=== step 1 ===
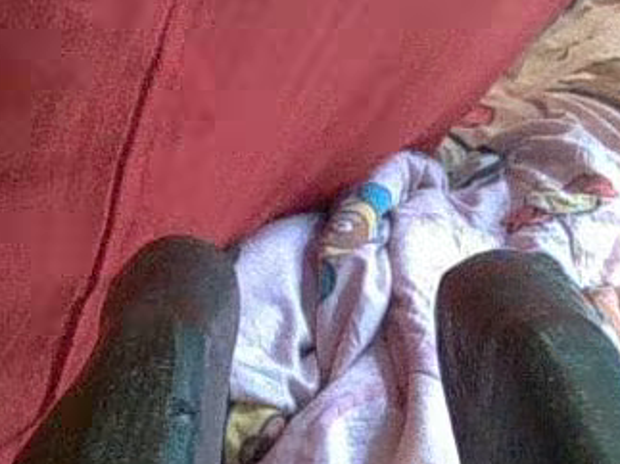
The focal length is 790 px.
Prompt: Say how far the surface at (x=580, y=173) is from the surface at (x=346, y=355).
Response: about 41.6 cm

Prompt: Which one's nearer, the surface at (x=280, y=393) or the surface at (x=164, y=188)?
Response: the surface at (x=164, y=188)

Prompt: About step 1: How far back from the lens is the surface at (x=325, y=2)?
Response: about 23.1 cm

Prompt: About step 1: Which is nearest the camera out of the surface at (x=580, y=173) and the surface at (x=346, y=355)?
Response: the surface at (x=346, y=355)

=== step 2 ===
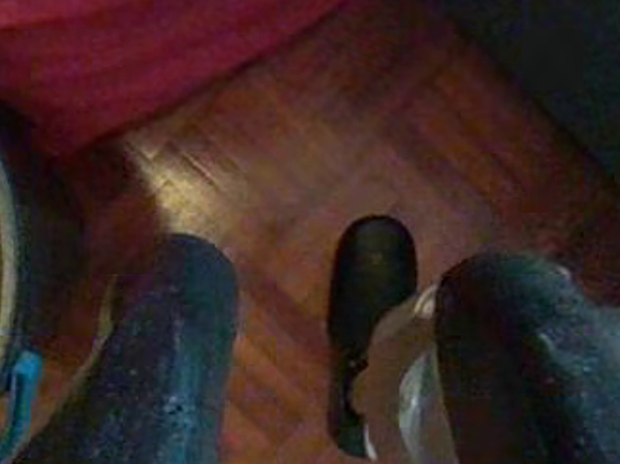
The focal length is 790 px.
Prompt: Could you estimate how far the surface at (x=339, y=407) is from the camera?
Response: about 62.7 cm

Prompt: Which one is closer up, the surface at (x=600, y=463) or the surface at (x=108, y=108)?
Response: the surface at (x=600, y=463)

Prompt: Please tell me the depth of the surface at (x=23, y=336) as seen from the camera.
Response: about 38.2 cm

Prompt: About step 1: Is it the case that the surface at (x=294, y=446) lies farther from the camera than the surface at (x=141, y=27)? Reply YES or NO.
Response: YES

